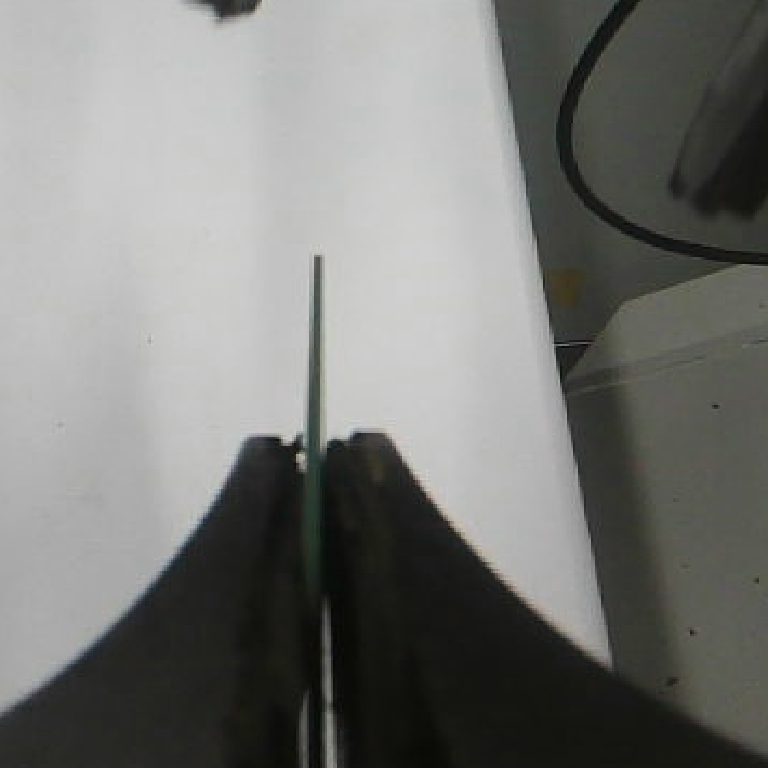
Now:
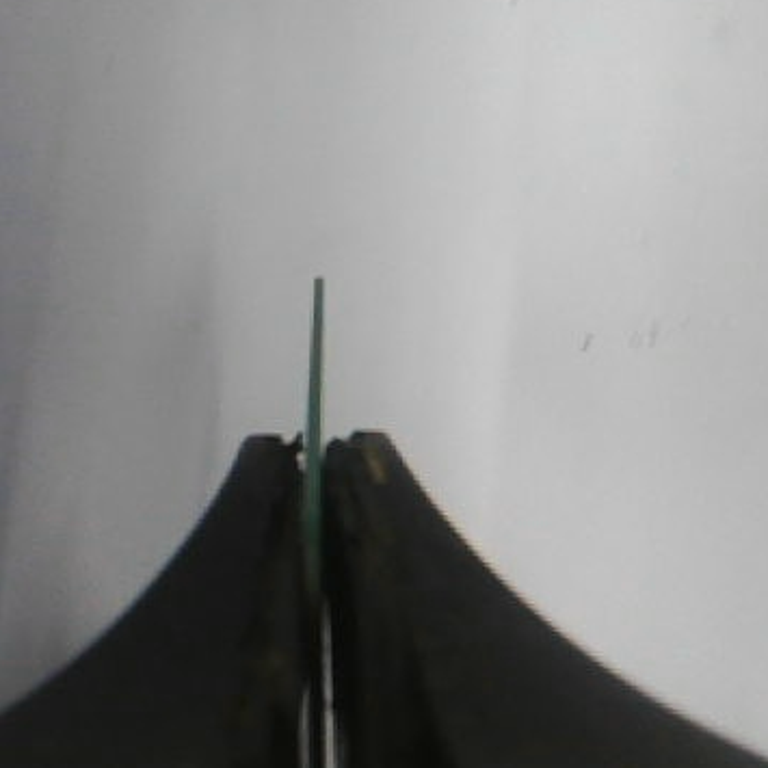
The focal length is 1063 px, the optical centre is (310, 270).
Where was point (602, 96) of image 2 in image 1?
[70, 633]
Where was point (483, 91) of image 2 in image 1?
out of view
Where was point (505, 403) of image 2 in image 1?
out of view
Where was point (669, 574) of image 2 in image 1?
out of view
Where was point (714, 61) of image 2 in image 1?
hidden
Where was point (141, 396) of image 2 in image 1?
out of view
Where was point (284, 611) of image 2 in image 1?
on the gripper
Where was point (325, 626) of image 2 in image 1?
on the gripper
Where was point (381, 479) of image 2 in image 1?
on the gripper
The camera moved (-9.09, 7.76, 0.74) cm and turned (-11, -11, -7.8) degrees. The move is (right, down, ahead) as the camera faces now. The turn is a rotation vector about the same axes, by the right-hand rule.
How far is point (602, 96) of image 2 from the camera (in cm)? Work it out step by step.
Match in image 1: (70, 633)
Lens distortion: small
With the camera's turn undone = (70, 633) rotated by (11, 11, 7.8) degrees = (253, 391)
Parallax in x = 253 − 602 = -349 px
Pixels from centre = 253 − 310 = -57 px
Depth = (focal length × move right − pixels from centre × move ahead) / parallax = (1063 × (-9.09) − (-57) × 0.74) / (-349) = (-9662.67 − (-42.18)) / (-349) = -9620.49 / (-349) = 27.6 cm
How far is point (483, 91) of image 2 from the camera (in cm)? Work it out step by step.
Match in image 1: out of view, so can't triangulate
Estimated depth ≈ 28.0 cm
